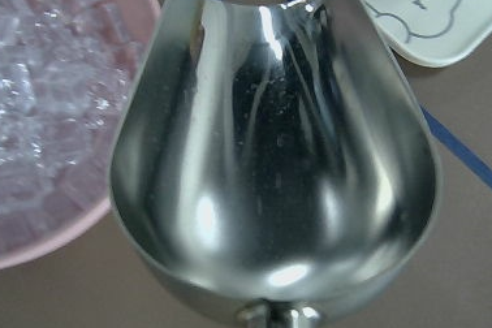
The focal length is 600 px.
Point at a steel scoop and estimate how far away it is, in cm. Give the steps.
Pixel: (276, 173)
Edge pixels: (111, 178), (391, 279)
Apparent span = √((391 − 111)² + (279 − 178)²) = 298 px
Real span ≈ 6.8 cm
Distance = focal length × real span ÷ apparent span = 600 × 6.8 ÷ 298 = 13.7 cm
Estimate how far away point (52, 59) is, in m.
0.329
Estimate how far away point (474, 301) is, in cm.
36.7
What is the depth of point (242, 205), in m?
0.139
